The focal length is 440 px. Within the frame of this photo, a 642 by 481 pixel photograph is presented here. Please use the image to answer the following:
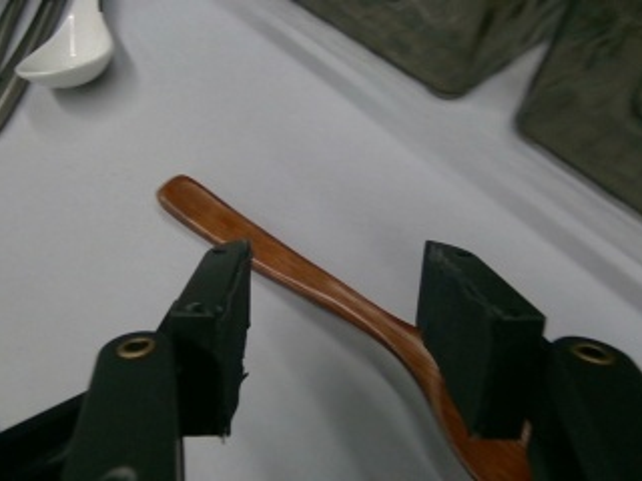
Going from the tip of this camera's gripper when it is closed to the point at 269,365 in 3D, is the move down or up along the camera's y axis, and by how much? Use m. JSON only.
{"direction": "down", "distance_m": 0.033}

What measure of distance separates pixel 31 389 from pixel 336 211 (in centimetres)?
11.9

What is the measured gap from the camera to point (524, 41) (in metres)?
0.199

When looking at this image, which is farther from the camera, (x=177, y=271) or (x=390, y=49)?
(x=390, y=49)

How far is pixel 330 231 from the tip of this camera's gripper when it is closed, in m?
0.049

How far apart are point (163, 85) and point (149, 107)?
0.016 metres

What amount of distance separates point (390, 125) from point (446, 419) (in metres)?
0.119

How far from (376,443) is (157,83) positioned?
186 mm

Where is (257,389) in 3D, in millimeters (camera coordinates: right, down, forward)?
(-19, 46, 132)

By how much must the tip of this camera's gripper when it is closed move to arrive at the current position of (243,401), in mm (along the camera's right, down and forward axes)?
(-25, 42, 18)

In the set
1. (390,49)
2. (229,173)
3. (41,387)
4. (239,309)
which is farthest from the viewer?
(390,49)

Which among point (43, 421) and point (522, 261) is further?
point (522, 261)

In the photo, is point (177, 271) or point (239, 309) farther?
point (177, 271)

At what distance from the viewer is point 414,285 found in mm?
149

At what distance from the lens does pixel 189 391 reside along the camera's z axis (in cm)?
7.1

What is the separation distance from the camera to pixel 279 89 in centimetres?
20.3

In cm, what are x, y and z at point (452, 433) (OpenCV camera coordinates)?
(3.6, 5.3, 12.1)

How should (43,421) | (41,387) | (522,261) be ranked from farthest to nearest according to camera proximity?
(522,261)
(41,387)
(43,421)

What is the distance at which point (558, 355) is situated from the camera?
0.220 feet

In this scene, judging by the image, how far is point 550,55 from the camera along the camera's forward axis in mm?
151

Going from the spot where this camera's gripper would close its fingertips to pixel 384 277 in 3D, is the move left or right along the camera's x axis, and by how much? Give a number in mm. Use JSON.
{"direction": "right", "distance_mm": 20}

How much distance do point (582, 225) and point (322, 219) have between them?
92mm

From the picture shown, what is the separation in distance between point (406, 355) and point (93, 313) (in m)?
0.106

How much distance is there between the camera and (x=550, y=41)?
15.0cm

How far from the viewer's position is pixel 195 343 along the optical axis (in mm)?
69

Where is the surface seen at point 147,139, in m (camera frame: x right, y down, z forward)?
(-0.077, -0.045, 0.189)

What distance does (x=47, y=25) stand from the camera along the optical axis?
0.759ft
